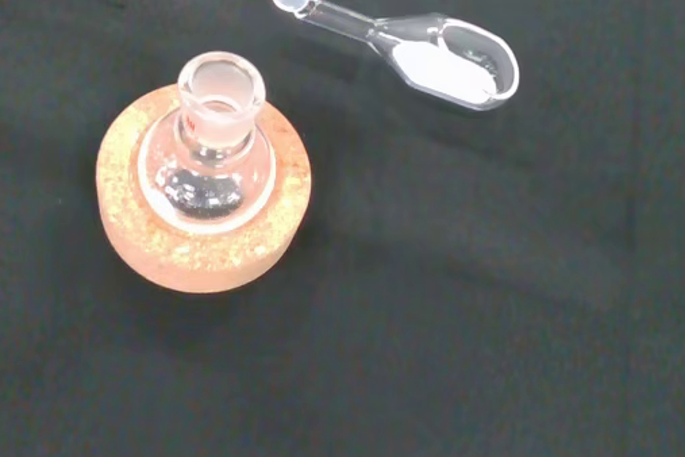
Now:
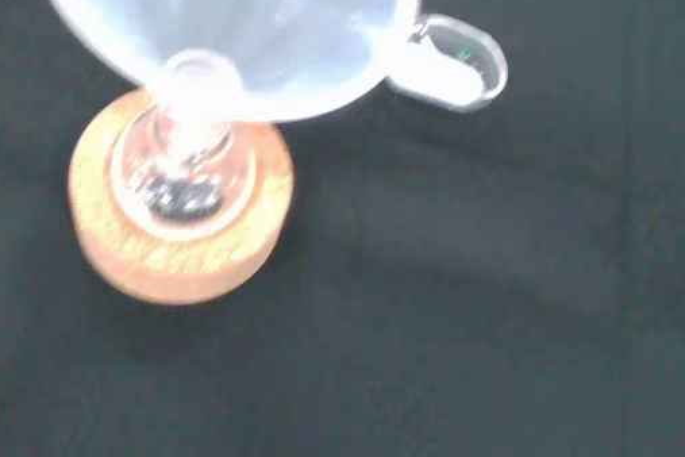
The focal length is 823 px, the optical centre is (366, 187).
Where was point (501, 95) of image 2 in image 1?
[515, 95]
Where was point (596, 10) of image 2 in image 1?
[608, 11]
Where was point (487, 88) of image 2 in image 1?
[500, 90]
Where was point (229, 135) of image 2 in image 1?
[250, 135]
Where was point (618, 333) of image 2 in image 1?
[621, 332]
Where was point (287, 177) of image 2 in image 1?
[306, 177]
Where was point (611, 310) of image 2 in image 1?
[615, 309]
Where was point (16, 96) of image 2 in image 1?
[42, 87]
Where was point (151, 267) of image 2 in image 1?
[177, 260]
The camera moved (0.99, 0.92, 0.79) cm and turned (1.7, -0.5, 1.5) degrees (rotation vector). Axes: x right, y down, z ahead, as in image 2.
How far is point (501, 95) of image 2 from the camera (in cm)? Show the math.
In image 1: (515, 95)
Lens distortion: small
Corrected for the turn = (515, 95) rotated by (-1.7, 0.5, -1.5) degrees = (520, 116)
Parallax in y = 116 - 95 = 21 px
Pixels from centre = 116 - 187 = -71 px
Depth = (focal length · move down - pixels from centre · move ahead) / parallax = (823 · 0.92 - (-71) · 0.79) / 21 = (757.16 - (-56.09)) / 21 = 813.25 / 21 = 38.7 cm
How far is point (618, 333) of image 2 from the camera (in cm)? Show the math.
In image 1: (621, 332)
Lens distortion: small
Corrected for the turn = (621, 332) rotated by (-1.7, 0.5, -1.5) degrees = (634, 351)
Parallax in y = 351 - 333 = 18 px
Pixels from centre = 351 - 187 = 164 px
Depth = (focal length · move down - pixels from centre · move ahead) / parallax = (823 · 0.92 - 164 · 0.79) / 18 = (757.16 - 129.56) / 18 = 627.6 / 18 = 34.9 cm
